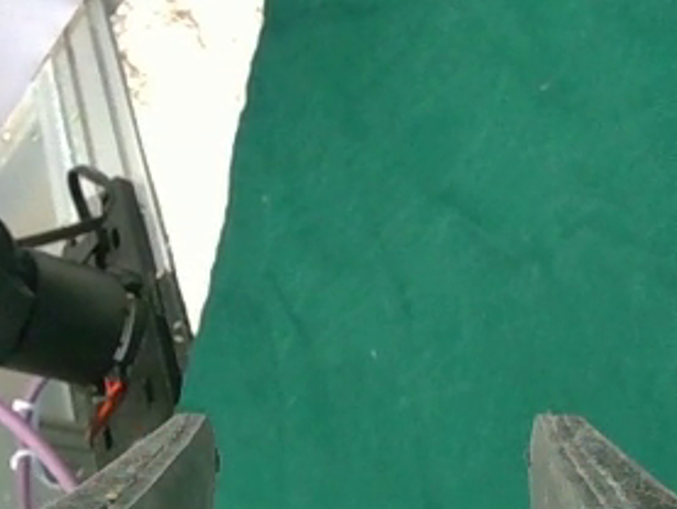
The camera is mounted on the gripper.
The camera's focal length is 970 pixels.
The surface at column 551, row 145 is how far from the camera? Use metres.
0.332 m
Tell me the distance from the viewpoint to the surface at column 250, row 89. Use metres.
0.486 m
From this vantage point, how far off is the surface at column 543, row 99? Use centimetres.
34.1 cm
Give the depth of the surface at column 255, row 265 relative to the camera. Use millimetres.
441 mm
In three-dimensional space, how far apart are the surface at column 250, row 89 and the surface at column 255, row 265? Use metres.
0.097 m
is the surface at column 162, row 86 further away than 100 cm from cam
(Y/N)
N
